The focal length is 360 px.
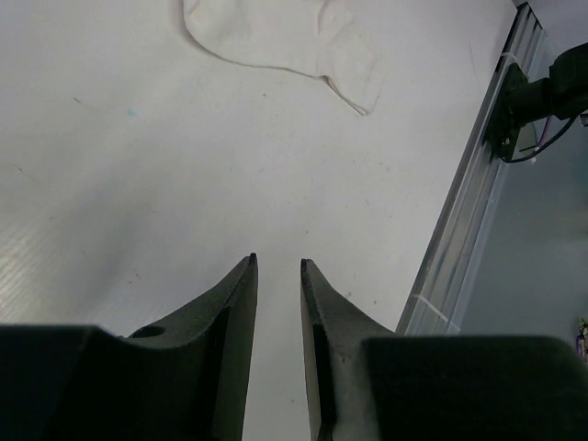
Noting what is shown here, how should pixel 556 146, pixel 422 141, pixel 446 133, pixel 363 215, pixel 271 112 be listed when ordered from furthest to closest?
pixel 556 146 → pixel 446 133 → pixel 422 141 → pixel 363 215 → pixel 271 112

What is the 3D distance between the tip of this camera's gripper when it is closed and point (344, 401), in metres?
0.10

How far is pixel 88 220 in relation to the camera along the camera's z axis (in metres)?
0.26

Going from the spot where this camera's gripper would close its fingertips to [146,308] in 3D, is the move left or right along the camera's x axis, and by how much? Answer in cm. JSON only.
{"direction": "left", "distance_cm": 10.6}

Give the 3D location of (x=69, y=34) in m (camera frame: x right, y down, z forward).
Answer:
(-0.168, -0.141, 0.267)

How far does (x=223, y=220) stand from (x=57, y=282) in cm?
13.2

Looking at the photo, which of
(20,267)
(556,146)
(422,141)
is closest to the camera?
(20,267)

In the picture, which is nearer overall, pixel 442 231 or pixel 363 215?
pixel 363 215

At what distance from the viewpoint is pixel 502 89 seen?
61.3cm

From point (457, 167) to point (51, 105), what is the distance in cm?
49.7

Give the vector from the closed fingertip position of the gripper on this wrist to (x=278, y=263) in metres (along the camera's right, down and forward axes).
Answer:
(-0.007, 0.021, 0.194)

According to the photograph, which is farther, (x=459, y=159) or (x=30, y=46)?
(x=459, y=159)

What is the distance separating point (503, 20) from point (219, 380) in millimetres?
834

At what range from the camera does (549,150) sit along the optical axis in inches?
28.08

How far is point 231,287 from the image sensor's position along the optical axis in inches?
4.21

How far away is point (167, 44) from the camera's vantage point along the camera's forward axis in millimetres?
308

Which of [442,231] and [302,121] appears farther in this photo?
[442,231]

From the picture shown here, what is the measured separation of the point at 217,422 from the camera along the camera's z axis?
80 mm

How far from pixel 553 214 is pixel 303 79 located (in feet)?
1.94

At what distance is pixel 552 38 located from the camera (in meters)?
0.76

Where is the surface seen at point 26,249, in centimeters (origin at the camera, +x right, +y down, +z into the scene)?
(-17.9, 1.8, 23.8)

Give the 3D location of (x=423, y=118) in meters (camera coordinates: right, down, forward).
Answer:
(0.180, -0.145, 0.494)

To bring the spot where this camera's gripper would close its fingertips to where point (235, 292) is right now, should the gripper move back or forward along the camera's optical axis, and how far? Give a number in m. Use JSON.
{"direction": "back", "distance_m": 0.047}

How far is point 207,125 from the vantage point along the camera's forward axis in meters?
0.32

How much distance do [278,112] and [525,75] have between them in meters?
0.56

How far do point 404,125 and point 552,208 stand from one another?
1.403ft

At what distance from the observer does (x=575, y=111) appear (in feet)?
1.71
